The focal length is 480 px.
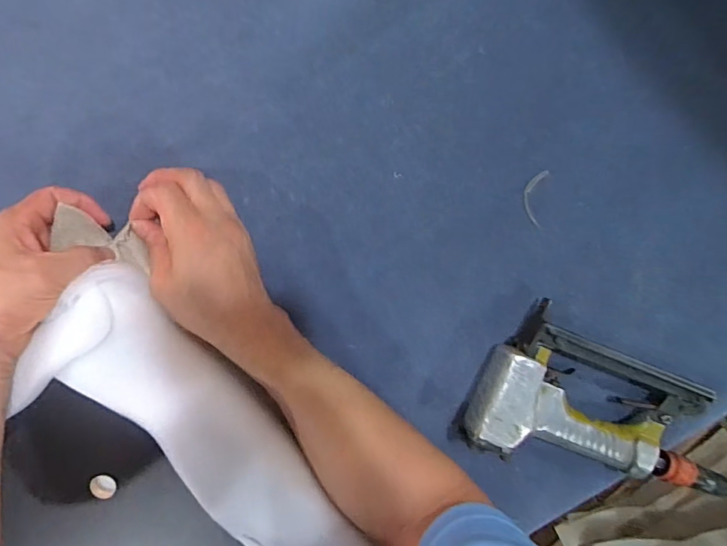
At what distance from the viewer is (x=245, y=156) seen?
0.415m

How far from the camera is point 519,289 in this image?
438 mm

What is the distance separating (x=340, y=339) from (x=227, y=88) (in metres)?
0.233

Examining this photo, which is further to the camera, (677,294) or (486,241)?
(677,294)

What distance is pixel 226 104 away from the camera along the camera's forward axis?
1.338 feet

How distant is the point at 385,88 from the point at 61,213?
27.9 cm

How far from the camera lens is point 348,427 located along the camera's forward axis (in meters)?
0.371

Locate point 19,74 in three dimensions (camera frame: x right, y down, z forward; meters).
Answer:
(-0.286, -0.164, 0.401)

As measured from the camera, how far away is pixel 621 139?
40.6 centimetres

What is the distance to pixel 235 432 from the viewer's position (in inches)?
14.06

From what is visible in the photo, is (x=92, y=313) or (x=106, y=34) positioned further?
(x=106, y=34)

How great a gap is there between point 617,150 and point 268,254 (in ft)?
1.005

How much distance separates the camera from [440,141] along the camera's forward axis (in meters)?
0.420

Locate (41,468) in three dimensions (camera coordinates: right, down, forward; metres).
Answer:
(-0.259, 0.157, 0.368)

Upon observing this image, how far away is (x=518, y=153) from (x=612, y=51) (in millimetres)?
112

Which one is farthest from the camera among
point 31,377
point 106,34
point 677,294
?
point 677,294

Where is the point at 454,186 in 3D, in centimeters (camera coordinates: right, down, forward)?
(7.9, -7.5, 42.4)

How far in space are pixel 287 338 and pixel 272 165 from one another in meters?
0.152

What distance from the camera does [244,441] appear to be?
0.360 metres

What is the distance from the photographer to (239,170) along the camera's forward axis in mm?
416

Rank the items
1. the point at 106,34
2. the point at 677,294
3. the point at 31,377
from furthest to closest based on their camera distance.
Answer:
1. the point at 677,294
2. the point at 106,34
3. the point at 31,377

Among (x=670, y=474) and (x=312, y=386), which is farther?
(x=670, y=474)

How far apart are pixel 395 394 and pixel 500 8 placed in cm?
34.0
